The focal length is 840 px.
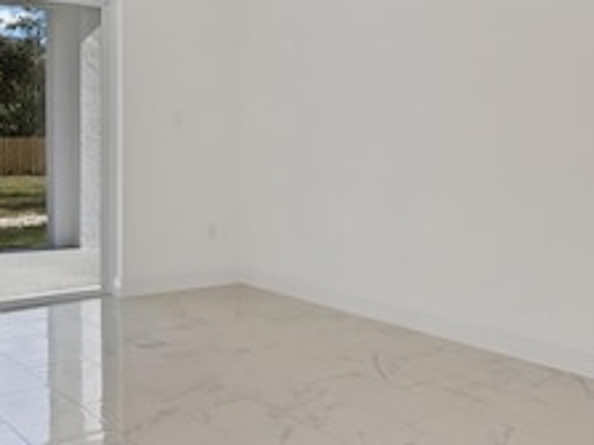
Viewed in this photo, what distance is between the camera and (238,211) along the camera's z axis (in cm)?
631

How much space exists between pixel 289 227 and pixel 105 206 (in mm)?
1287

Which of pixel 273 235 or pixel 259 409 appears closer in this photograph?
pixel 259 409

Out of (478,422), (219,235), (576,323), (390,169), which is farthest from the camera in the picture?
(219,235)

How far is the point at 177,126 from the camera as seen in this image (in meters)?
5.91

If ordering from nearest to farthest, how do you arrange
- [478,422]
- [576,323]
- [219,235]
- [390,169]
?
[478,422] → [576,323] → [390,169] → [219,235]

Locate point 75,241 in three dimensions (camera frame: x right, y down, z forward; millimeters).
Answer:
(-1549, 121, 5782)

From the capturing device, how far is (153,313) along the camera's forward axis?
532 centimetres

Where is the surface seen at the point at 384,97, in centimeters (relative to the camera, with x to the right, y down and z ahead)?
(53, -78, 511)

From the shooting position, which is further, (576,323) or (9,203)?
(9,203)

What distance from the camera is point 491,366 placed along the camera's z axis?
14.2 feet

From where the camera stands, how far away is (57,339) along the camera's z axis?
4.65 meters

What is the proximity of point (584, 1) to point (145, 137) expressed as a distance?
3.04m

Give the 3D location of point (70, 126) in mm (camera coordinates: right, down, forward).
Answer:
(-1559, -661, 5608)

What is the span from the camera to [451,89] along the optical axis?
15.5ft

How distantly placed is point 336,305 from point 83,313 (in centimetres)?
162

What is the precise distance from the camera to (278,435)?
331 cm

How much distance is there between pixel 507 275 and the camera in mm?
4526

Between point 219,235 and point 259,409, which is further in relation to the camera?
point 219,235

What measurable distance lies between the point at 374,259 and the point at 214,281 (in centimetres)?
146

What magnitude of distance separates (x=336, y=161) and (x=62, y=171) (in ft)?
6.13

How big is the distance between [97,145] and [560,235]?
10.2ft

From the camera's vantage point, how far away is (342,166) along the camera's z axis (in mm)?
5434
